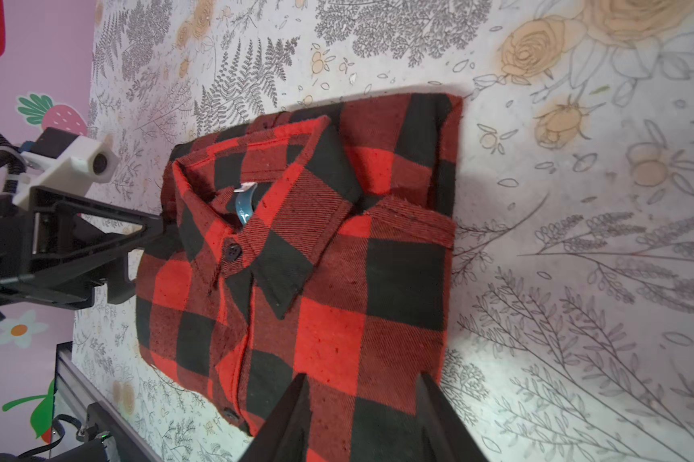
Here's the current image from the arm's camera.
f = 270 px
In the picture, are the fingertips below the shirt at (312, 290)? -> yes
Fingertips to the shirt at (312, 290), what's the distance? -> ~72 mm
